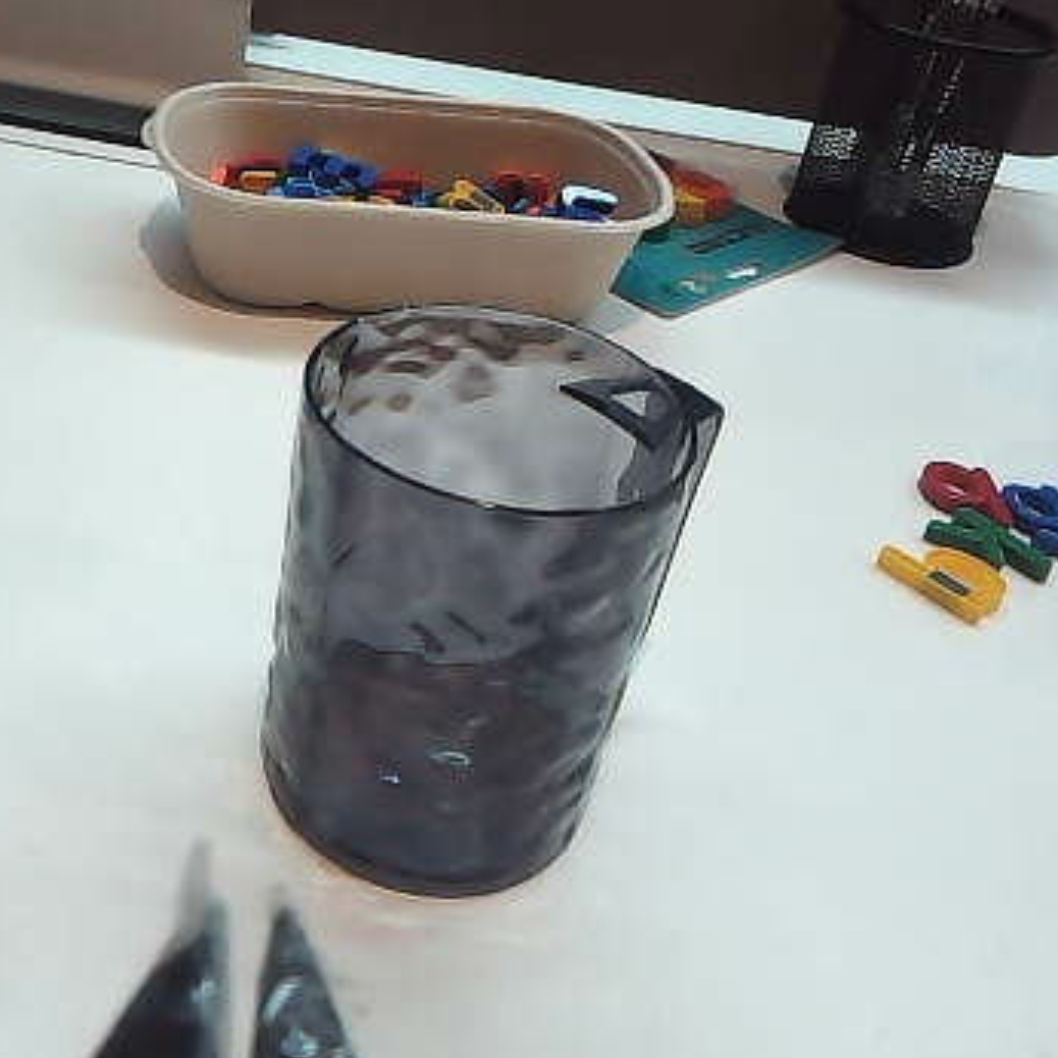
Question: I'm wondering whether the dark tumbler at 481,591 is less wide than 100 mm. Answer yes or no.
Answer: yes

